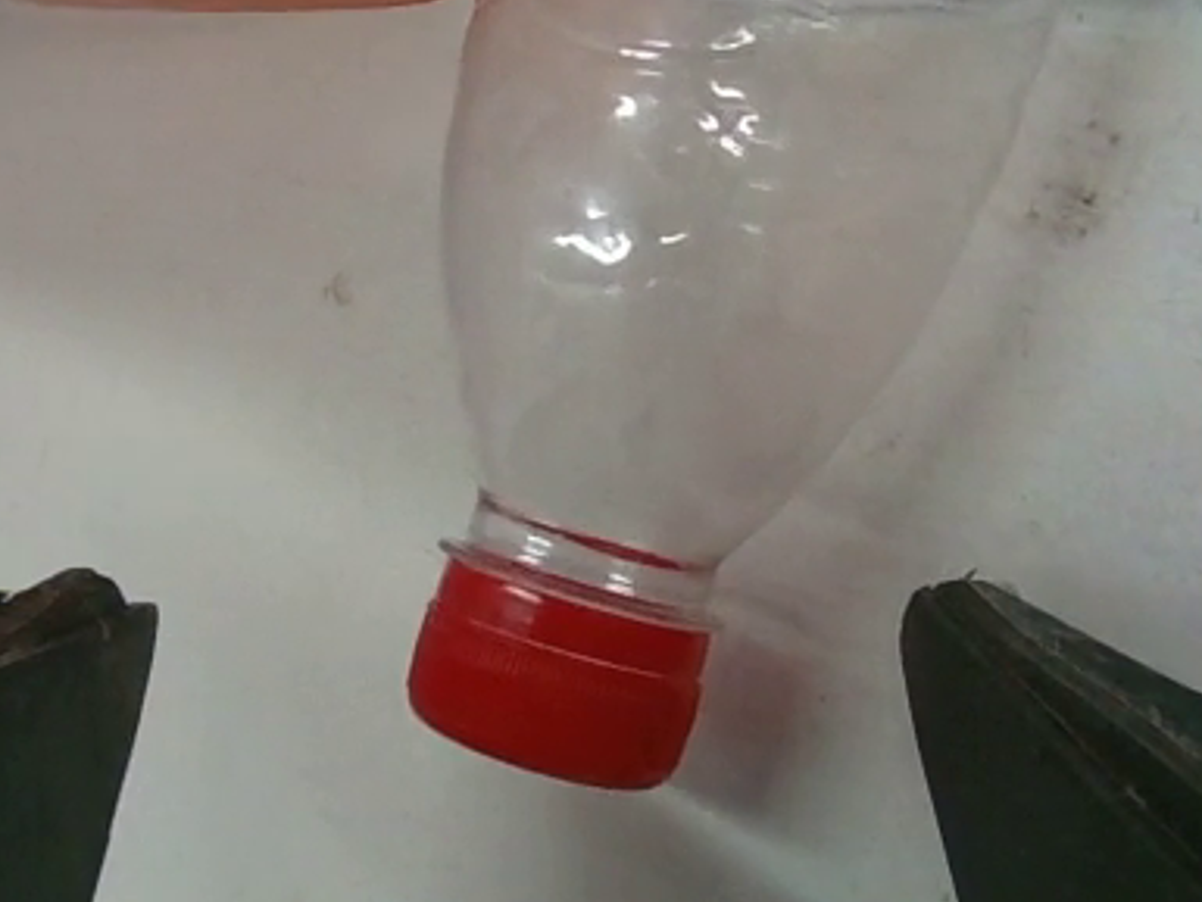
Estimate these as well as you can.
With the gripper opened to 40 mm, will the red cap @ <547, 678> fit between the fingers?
yes
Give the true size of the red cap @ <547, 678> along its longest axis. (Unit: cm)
3 cm
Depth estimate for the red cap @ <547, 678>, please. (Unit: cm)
14 cm
